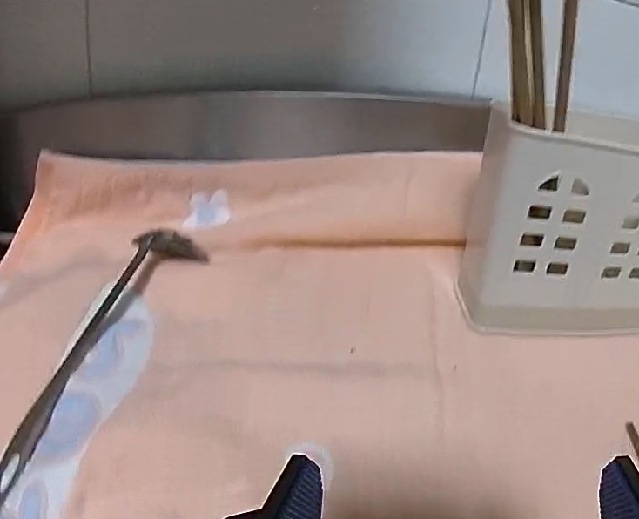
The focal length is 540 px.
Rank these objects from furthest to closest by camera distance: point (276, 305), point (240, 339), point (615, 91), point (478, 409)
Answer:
point (615, 91) → point (276, 305) → point (240, 339) → point (478, 409)

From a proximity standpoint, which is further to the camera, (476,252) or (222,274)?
(222,274)

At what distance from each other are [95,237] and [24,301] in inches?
3.98

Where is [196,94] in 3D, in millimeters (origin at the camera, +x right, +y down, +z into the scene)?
(-103, -131, 409)

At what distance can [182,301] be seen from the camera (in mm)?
359

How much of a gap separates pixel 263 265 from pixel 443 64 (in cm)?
21.3

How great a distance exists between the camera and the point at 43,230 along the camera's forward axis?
44.0 cm

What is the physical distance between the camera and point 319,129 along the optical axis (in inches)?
16.45

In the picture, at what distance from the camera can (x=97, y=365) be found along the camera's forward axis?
0.986 feet

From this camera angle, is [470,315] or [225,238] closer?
[470,315]

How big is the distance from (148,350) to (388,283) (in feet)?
0.578

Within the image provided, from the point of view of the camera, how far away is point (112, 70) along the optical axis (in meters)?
0.421

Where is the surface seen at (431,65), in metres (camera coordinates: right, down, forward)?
(0.083, -0.160, 0.412)

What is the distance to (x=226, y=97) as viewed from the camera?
0.408 meters

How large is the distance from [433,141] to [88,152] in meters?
0.292

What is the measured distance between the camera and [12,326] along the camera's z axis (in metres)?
0.319

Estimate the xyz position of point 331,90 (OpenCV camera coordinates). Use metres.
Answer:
(0.005, -0.138, 0.428)

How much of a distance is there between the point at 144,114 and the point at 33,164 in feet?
0.402

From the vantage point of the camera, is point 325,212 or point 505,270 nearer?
point 505,270

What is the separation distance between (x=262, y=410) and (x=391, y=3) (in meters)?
0.310

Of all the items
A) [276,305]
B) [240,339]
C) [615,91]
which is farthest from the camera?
[615,91]

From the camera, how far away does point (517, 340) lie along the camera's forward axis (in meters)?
0.335

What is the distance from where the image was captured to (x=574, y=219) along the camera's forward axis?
0.293 metres
